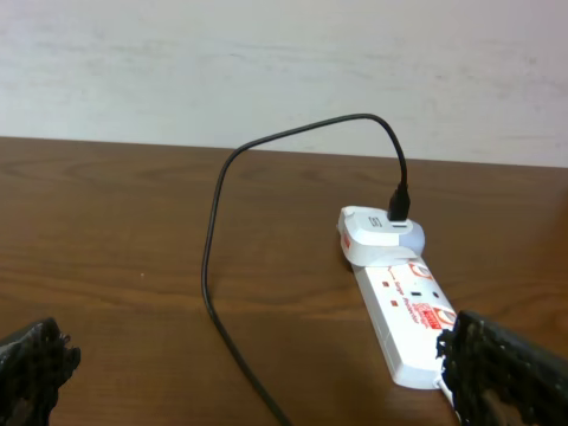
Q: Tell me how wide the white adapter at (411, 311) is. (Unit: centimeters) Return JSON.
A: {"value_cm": 6.4}
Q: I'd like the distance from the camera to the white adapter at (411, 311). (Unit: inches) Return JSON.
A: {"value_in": 11.6}
